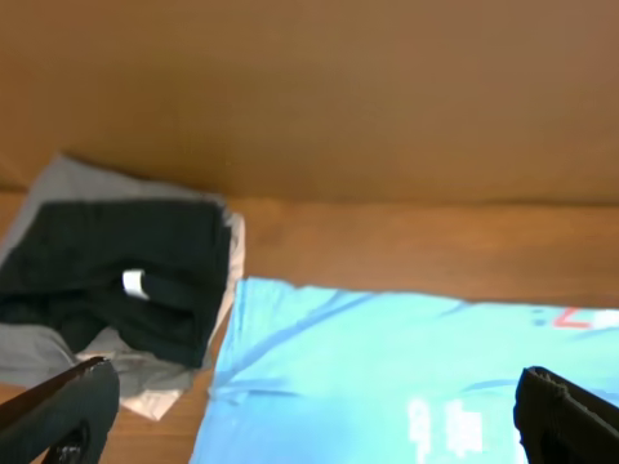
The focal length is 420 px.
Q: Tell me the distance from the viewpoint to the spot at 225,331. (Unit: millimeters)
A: 552 mm
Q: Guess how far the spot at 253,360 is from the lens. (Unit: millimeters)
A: 536 mm
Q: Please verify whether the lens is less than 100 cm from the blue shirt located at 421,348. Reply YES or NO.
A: YES
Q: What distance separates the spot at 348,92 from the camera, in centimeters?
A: 44.8 cm
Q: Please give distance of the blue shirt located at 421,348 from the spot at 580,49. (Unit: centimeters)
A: 38.5 cm
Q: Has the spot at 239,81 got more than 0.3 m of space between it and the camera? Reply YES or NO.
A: YES
